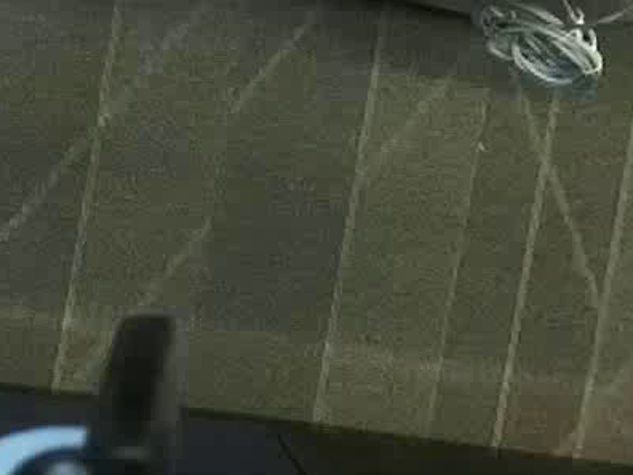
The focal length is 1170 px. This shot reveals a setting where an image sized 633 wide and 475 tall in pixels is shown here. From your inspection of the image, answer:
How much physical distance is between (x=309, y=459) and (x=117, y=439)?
109.7cm

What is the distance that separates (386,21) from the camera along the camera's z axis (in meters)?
1.387

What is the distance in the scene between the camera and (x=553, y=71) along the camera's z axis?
1.423 meters

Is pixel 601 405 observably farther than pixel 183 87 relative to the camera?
Yes

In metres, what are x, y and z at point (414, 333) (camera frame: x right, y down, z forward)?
(0.117, 0.115, 1.428)

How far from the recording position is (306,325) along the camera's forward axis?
139.9cm

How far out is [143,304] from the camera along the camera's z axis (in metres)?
1.359

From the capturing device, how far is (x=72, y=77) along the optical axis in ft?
4.333

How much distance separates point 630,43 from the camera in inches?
56.92

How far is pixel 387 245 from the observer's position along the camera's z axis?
1.412m

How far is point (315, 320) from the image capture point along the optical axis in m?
1.401

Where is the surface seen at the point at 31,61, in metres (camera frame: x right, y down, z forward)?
(-0.324, -0.200, 1.310)

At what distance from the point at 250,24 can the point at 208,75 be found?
0.253 ft

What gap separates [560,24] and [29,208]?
66.4 cm

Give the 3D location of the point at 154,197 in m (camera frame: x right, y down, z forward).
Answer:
(-0.189, -0.047, 1.351)

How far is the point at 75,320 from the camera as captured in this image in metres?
1.344

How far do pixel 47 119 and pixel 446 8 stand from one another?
0.487m

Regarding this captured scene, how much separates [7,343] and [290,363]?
0.330 m

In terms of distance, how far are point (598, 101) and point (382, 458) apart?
1.712 feet
